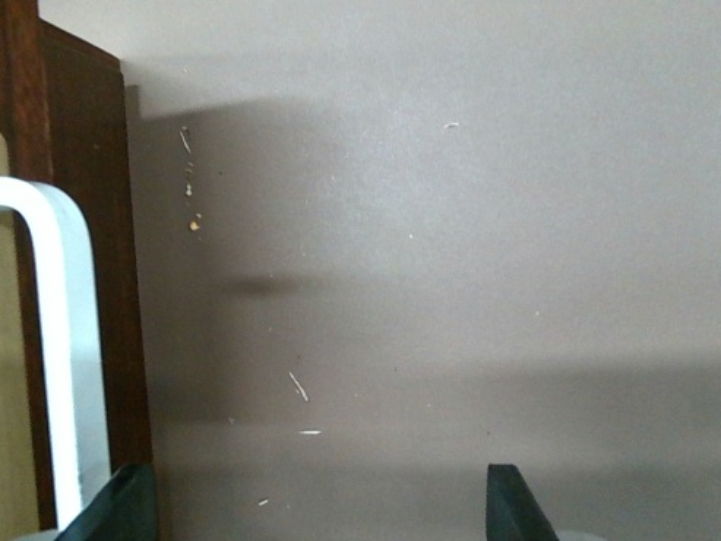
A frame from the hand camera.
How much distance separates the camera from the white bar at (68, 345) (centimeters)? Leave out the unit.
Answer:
14.3
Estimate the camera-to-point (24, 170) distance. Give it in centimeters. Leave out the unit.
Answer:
18.9
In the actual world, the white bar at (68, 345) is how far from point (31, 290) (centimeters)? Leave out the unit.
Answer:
7.2
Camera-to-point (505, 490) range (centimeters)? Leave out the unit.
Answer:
13.3
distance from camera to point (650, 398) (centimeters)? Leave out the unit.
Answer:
25.4
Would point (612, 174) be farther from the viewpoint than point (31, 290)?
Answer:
Yes
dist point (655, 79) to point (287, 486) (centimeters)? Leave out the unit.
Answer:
26.2
